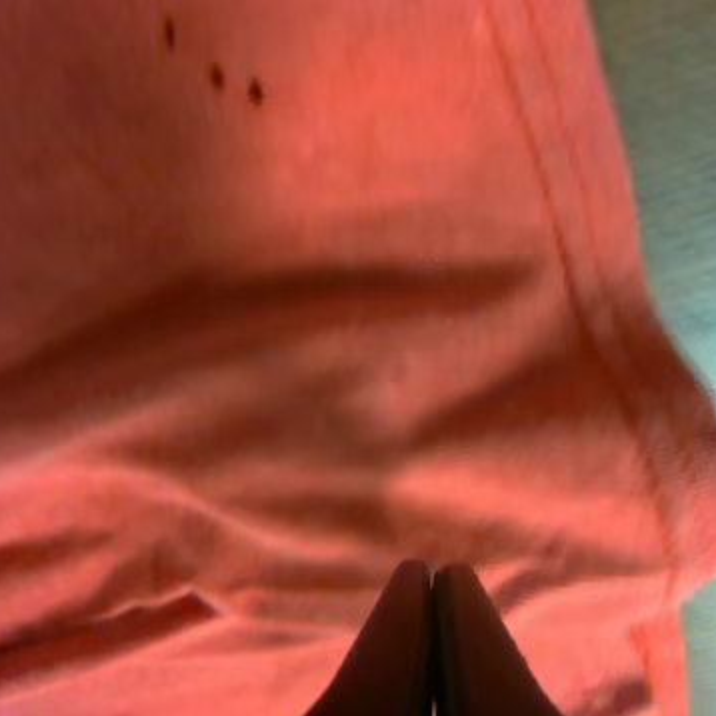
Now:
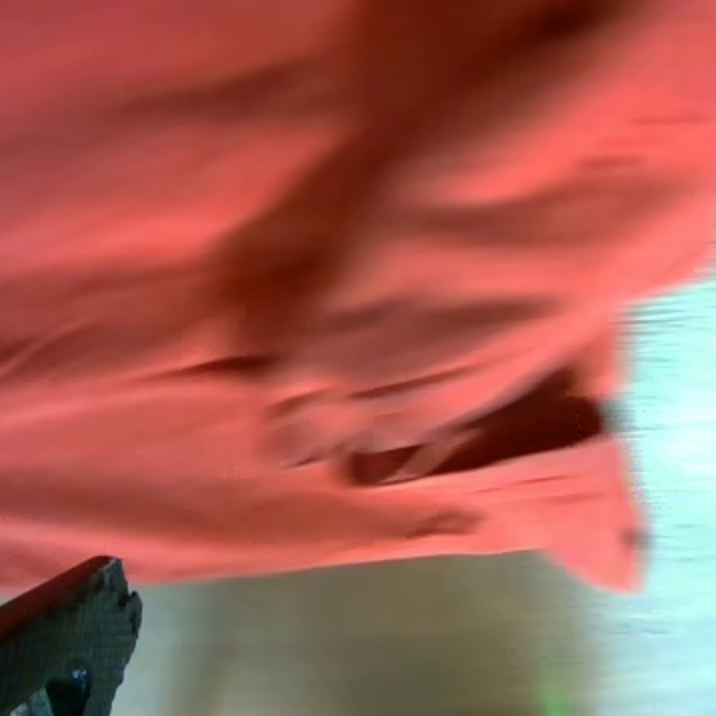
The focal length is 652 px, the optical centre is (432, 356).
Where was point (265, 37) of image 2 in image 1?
out of view
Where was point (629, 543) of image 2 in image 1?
out of view
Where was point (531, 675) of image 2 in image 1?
out of view
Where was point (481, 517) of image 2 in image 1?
out of view
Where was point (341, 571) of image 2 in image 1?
out of view
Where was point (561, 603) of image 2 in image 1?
out of view
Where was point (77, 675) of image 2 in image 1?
on the gripper
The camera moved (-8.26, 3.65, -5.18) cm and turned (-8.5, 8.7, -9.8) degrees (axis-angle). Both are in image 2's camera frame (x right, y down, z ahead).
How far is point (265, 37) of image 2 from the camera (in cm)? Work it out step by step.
In image 1: out of view, so can't triangulate
Estimated depth ≈ 16.0 cm
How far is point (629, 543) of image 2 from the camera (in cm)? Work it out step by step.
In image 1: out of view, so can't triangulate
Estimated depth ≈ 26.2 cm
